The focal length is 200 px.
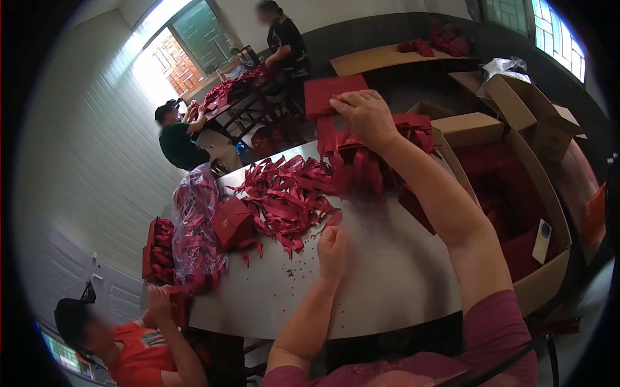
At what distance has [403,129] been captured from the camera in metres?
0.43

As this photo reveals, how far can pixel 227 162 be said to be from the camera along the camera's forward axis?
1.83 meters

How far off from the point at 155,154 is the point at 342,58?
2.22 m

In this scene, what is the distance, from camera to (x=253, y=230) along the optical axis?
1.997 feet

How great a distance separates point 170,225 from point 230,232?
432 mm

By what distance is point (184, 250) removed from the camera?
545 mm

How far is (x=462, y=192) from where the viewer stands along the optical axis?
239 mm

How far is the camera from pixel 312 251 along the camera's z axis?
1.717 ft

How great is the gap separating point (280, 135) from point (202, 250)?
4.841 feet

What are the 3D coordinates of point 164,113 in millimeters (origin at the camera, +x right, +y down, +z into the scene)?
(-1383, -832, 1248)

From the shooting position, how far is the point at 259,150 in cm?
193.2

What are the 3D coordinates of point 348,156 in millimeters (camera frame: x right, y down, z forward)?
(76, -118, 474)

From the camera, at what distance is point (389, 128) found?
31.7 centimetres

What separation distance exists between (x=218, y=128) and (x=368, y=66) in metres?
1.73

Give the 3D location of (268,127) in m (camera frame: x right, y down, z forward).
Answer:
(-0.490, -0.762, 1.810)

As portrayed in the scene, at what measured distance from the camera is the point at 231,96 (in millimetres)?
1434
